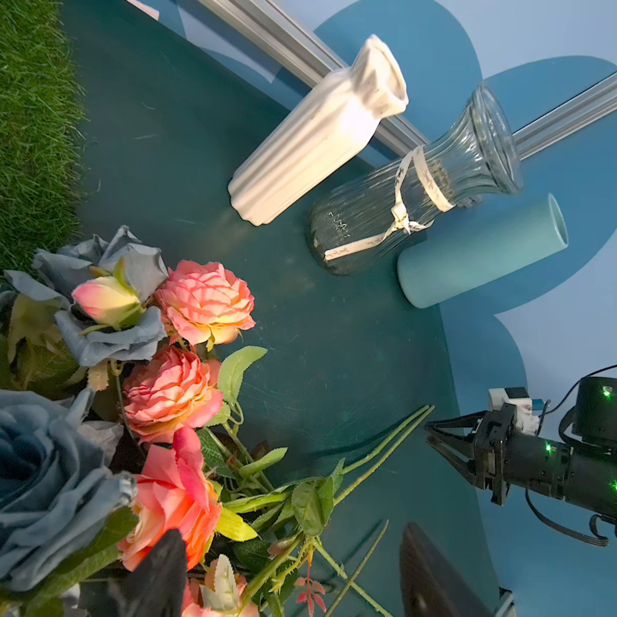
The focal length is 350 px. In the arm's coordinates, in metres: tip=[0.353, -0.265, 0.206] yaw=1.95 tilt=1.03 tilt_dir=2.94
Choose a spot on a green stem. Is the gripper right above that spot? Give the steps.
Green stem: pixel (360, 481)
Going straight down, the gripper lands at: (142, 500)
Error right in the image ≈ 0.268 m
Error up in the image ≈ -0.002 m
Image right, in the arm's axes = (cos(yaw), sin(yaw)) = (cos(1.95), sin(1.95)) = (-0.370, 0.929)
Image up, in the arm's axes = (-sin(yaw), cos(yaw)) = (-0.929, -0.370)
Move = error right × image right + error up × image up = 0.268 × (-0.370, 0.929) + (-0.002) × (-0.929, -0.370) = (-0.097, 0.250) m
New position = tip + move = (0.353, -0.265) + (-0.097, 0.250) = (0.256, -0.015) m
Length of the move = √((-0.097)² + 0.250²) = 0.268 m
Lined up (within 0.02 m)? 0.268 ≥ 0.02, so no
